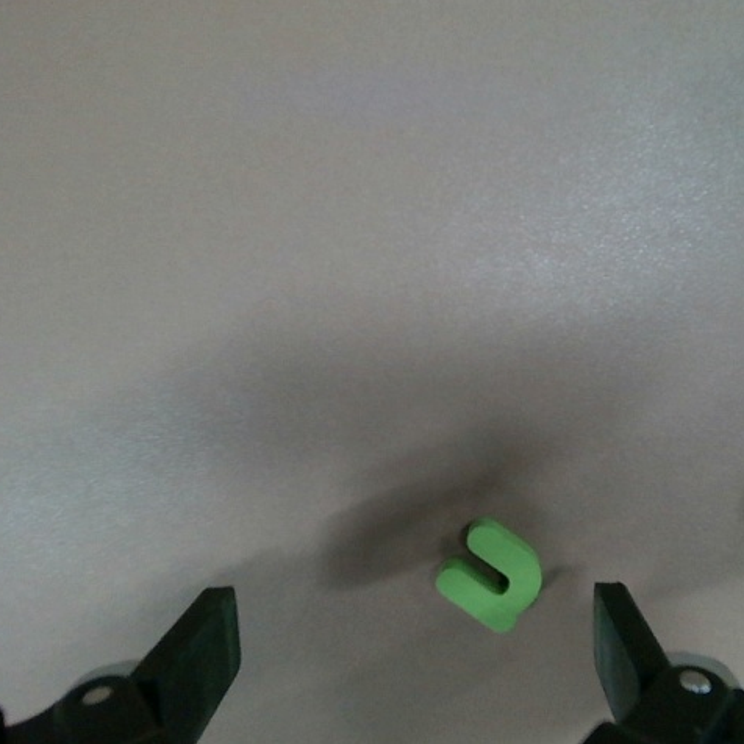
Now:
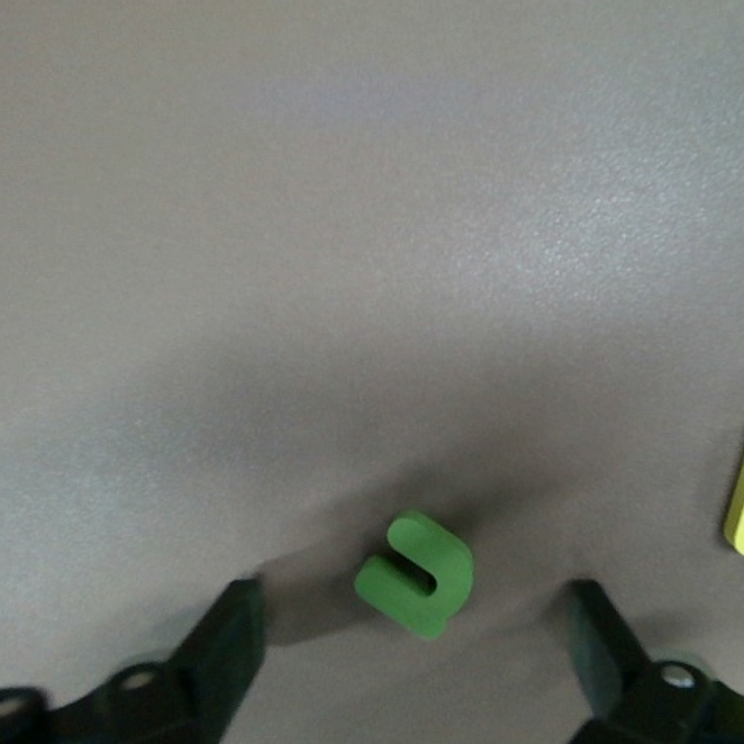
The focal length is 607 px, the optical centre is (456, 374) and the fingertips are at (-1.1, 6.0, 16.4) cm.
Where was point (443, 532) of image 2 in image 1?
[515, 538]
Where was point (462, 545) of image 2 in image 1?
[530, 550]
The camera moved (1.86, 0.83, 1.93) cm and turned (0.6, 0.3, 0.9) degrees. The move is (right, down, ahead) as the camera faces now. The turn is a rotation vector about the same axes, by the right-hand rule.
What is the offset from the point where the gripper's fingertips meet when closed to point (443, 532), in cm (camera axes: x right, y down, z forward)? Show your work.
In image 1: (515, 538)
Lens distortion: small
With the camera's turn undone = (515, 538) rotated by (-0.6, -0.3, -0.9) degrees = (515, 544)
Disparity in x = 515 - 443 = 72 px
Pixels from centre = 515 - 456 = 59 px
Depth = (focal length * move right - pixels from centre * move ahead) / disparity = (607 * 1.86 - 59 * 1.93) / 72 = (1129.02 - 113.87) / 72 = 1015.15 / 72 = 14.1 cm
Right of the camera = (x - centre x) * depth / focal length = (443 - 456) * 14.1 / 607 = -0.3 cm
Down from the camera = (y - centre y) * depth / focal length = (532 - 374) * 14.1 / 607 = 3.7 cm
From the fingertips = (right, down, depth) - fingertips = (-0.3, 3.7, 14.1) - (-1.1, 6.0, 16.4) = (0.8, -2.3, -2.3) cm
Between the fingers? no
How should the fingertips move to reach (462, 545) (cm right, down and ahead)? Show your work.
In image 1: (530, 550)
Lens distortion: small
With the camera's turn undone = (530, 550) rotated by (-0.6, -0.3, -0.9) degrees = (530, 556)
Disparity in x = 530 - 462 = 68 px
Pixels from centre = 530 - 456 = 74 px
Depth = (focal length * move right - pixels from centre * move ahead) / disparity = (607 * 1.86 - 74 * 1.93) / 68 = (1129.02 - 142.82) / 68 = 986.2 / 68 = 14.5 cm
Right of the camera = (x - centre x) * depth / focal length = (462 - 456) * 14.5 / 607 = 0.1 cm
Down from the camera = (y - centre y) * depth / focal length = (545 - 374) * 14.5 / 607 = 4.1 cm
From the fingertips = (right, down, depth) - fingertips = (0.1, 4.1, 14.5) - (-1.1, 6.0, 16.4) = (1.2, -1.9, -1.9) cm
Between the fingers? no
